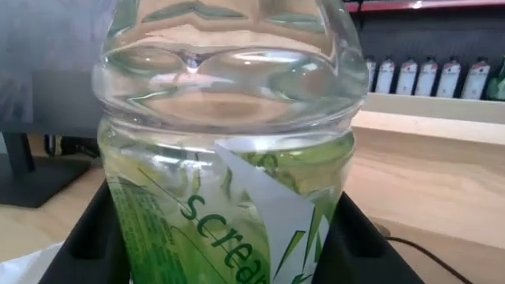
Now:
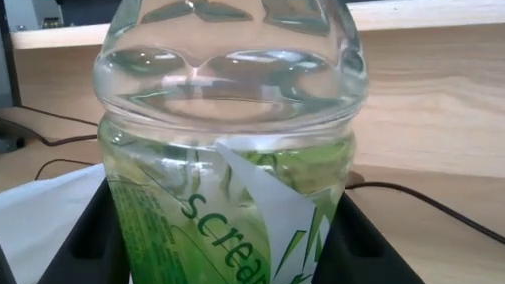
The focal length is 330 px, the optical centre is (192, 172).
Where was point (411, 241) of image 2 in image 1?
out of view
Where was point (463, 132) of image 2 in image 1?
[478, 208]
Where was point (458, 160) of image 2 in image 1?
[472, 230]
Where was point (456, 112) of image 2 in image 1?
[472, 191]
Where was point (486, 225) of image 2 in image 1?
out of view
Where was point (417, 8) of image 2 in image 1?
[431, 122]
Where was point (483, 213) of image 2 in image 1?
[482, 277]
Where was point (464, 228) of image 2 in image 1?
out of view
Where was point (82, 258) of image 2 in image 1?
on the gripper
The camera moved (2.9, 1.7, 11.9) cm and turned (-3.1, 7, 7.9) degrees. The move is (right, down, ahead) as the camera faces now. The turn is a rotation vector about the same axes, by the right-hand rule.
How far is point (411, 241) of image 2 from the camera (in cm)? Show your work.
Match in image 1: out of view, so can't triangulate
Estimated depth ≈ 27.2 cm
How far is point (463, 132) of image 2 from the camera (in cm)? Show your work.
Match in image 1: (478, 208)
Lens distortion: small
Corrected for the turn = (478, 208) rotated by (3.1, -7, -7.9) degrees = (414, 154)
Disparity in x = 414 − 463 = -49 px
Pixels from centre = 414 − 192 = 222 px
Depth = (focal length × move right − pixels from centre × move ahead) / disparity = (330 × 2.9 − 222 × 11.9) / (-49) = (957 − 2641.8) / (-49) = -1684.8 / (-49) = 34.4 cm
